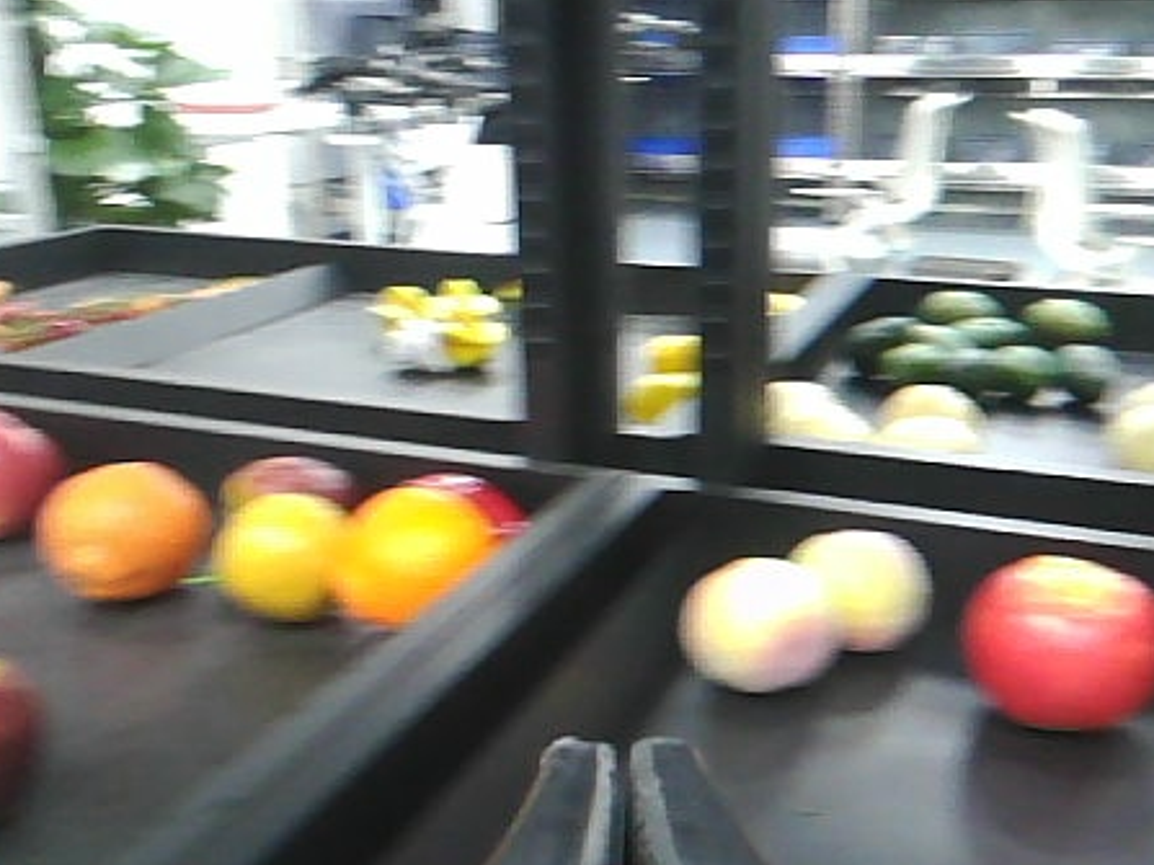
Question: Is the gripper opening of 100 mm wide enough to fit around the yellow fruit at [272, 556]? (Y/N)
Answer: Y.

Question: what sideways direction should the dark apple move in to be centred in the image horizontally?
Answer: Right.

